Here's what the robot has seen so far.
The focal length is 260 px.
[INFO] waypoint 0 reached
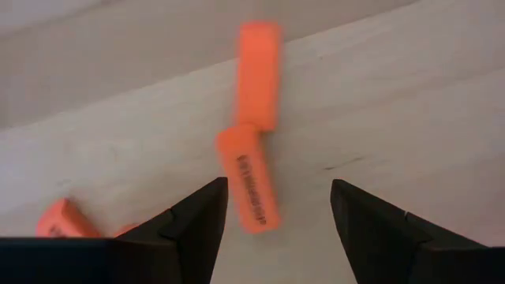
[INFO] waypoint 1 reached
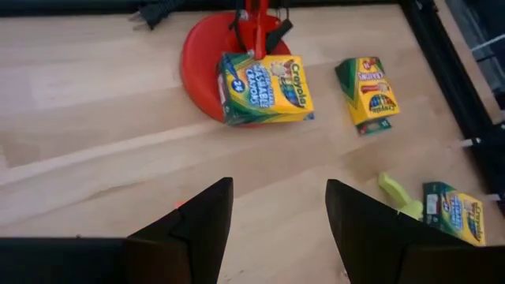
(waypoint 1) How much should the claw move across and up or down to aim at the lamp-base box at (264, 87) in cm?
0.0 cm to the left and 1.8 cm up, roughly.
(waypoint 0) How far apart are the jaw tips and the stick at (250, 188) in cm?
Around 2.8 cm to the stick at (250, 188).
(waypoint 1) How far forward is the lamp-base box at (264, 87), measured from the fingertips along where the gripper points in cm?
Something like 18.8 cm.
